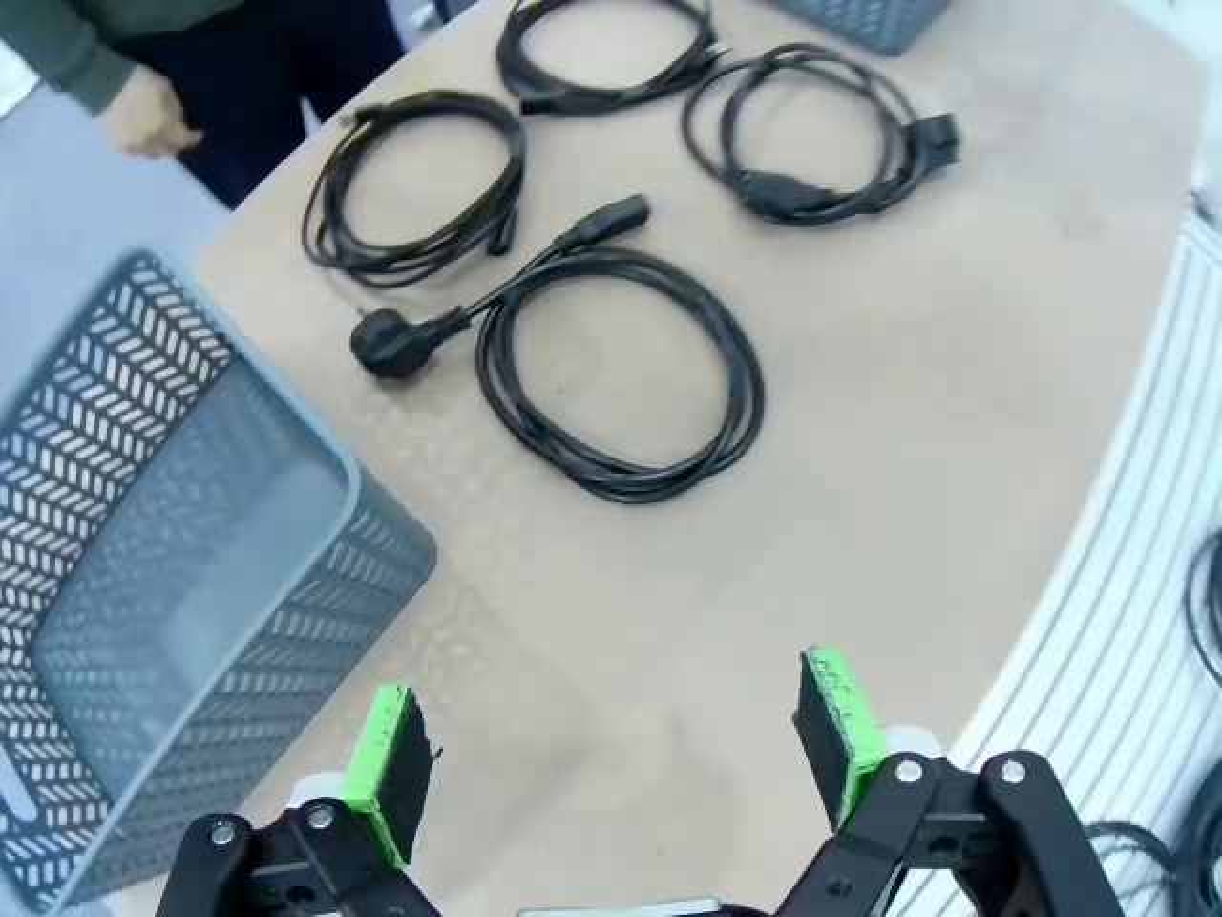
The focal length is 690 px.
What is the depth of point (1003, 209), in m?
0.396
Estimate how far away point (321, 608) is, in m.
0.270
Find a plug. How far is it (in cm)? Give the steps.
Position in the image: (392, 348)
Opposite edges: (409, 321), (409, 377)
Size in pixels = 377 - 321 = 56 px
Physical size ~ 3.1 cm
Depth = focal length * physical size / size in pixels = 690 * 3.1 / 56 = 38.2 cm
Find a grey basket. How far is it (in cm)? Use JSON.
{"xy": [205, 562], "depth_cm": 36.7}
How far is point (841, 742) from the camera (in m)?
0.102
